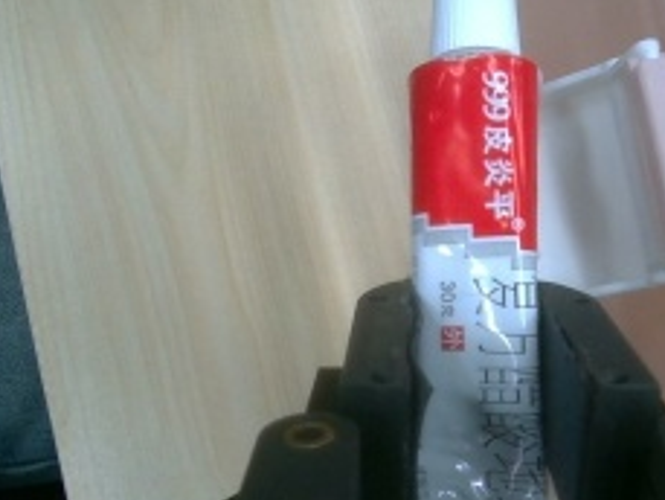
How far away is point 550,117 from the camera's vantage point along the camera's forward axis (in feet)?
0.43

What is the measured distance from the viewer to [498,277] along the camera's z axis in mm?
78

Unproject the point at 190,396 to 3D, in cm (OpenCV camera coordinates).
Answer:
(-4.9, 5.2, 22.7)

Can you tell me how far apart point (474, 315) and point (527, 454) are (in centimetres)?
1.9

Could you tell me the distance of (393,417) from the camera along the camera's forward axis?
0.230 feet

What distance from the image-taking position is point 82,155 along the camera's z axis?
0.805 feet

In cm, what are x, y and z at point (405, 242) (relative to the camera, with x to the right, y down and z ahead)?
(2.7, -0.3, 23.4)

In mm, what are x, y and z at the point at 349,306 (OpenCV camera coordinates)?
(7, 21, 230)

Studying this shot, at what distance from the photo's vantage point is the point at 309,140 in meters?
0.24

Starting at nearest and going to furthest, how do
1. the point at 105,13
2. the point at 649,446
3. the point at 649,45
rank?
the point at 649,446
the point at 649,45
the point at 105,13

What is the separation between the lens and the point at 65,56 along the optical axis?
9.93 inches

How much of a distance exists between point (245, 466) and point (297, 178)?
10.5cm

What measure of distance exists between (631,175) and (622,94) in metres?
0.02

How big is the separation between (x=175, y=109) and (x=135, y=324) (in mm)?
81

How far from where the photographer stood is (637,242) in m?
0.12

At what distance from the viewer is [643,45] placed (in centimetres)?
11.1

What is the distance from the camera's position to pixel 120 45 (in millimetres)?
252

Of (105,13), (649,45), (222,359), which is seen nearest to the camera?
(649,45)

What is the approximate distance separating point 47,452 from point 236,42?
180 mm

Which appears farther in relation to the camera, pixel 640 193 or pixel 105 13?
pixel 105 13

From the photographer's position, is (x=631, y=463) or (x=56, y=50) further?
(x=56, y=50)

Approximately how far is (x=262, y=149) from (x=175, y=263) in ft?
0.17

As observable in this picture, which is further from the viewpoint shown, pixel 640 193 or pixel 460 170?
pixel 640 193
